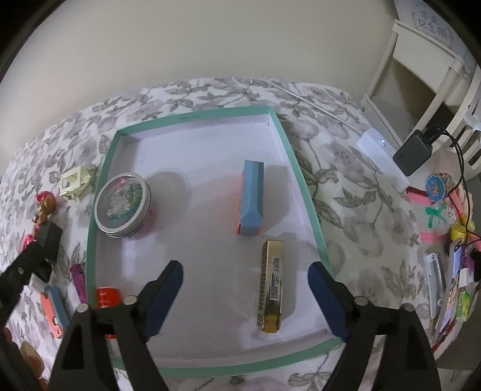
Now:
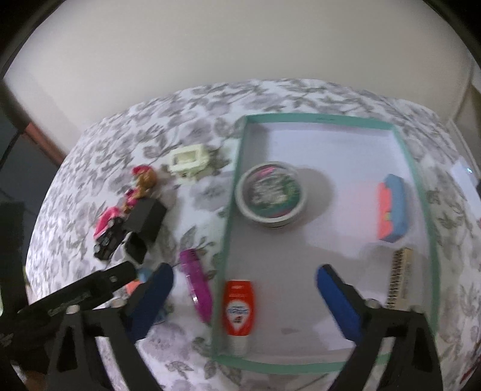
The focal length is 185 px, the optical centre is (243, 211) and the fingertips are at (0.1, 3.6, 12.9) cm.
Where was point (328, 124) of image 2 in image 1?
[195, 122]
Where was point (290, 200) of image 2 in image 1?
[133, 208]
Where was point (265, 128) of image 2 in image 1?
[136, 138]
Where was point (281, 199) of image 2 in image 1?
[126, 208]
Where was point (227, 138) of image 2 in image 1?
[105, 154]
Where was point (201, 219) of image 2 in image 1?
[83, 236]
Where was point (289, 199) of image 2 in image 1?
[132, 208]
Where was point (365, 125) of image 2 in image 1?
[236, 114]
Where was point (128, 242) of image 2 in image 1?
[35, 264]
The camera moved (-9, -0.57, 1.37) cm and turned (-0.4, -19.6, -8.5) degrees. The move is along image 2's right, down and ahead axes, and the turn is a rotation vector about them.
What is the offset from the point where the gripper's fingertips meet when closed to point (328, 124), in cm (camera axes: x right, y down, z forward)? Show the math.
Same point in image 1: (195, 122)
Lens distortion: too large to triangulate
Depth by eye ~ 22.5 cm
Right of the camera ~ 12.1 cm
Down from the camera ~ -12.5 cm
From the fingertips = (right, down, depth) - fingertips = (12.1, -12.5, 22.5) - (0.1, 3.6, 12.9) = (12.0, -16.1, 9.6) cm
Between the fingers? no
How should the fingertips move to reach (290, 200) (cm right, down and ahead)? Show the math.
Same point in image 1: (133, 208)
Lens distortion: too large to triangulate
Depth by eye ~ 16.8 cm
Right of the camera ~ 4.4 cm
Down from the camera ~ -1.1 cm
From the fingertips = (right, down, depth) - fingertips = (4.4, -1.1, 16.8) - (0.1, 3.6, 12.9) = (4.3, -4.7, 3.9) cm
Between the fingers? no
